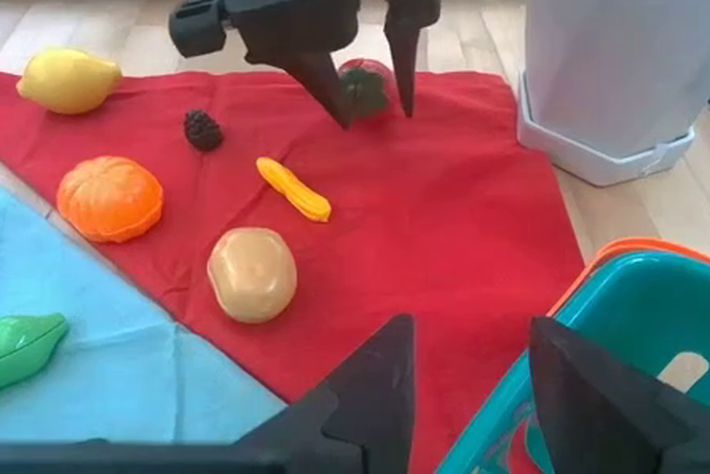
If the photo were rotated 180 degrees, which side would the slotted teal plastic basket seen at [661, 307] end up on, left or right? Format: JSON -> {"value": "left"}
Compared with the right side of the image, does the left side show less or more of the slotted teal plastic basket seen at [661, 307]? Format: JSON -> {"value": "less"}
